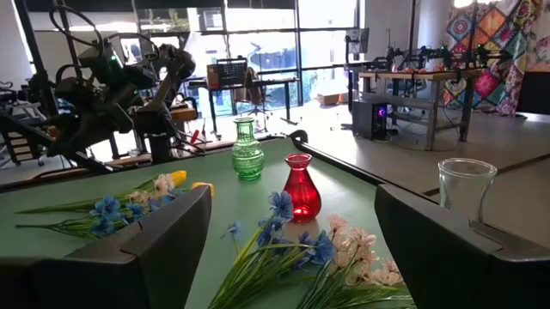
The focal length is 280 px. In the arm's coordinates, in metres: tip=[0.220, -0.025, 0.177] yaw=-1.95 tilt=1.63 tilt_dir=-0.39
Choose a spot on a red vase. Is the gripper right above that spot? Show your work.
Red vase: at (301, 188)
Where the gripper would land: below the picture
Offset right in the picture ≈ 0.025 m
Offset up in the picture ≈ 0.309 m
Picture right, in the arm's axes = (cos(yaw), sin(yaw)) = (cos(-1.95), sin(-1.95)) = (-0.370, -0.929)
Picture up, in the arm's axes = (-sin(yaw), cos(yaw)) = (0.929, -0.370)
Move = offset right · picture right + offset up · picture up = 0.025 · (-0.370, -0.929) + 0.309 · (0.929, -0.370) = (0.278, -0.138) m
Goal = tip + move = (0.220, -0.025) + (0.278, -0.138) = (0.498, -0.163) m
Length of the move = √(0.278² + (-0.138)²) = 0.310 m
Lined up (within 0.02 m)? 0.310 ≥ 0.02, so no
